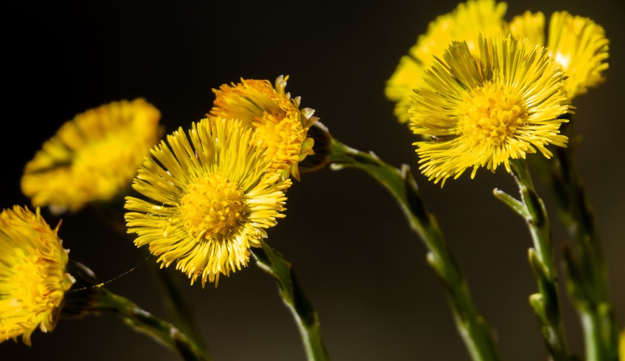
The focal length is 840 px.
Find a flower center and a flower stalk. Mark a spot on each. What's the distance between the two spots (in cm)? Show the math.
Flower center: pixel (491, 114), depth ≈ 12.5 cm
Flower stalk: pixel (583, 258), depth ≈ 14.6 cm
Offset across the image ≈ 3.1 cm
Depth offset = 14.6 − 12.5 = 2.1 cm
Distance = √(offset across the image² + depth offset²) = √(3.1² + 2.1²) = 3.7 cm
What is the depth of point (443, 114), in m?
0.126
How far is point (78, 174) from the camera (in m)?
0.178
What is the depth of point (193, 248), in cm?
12.6
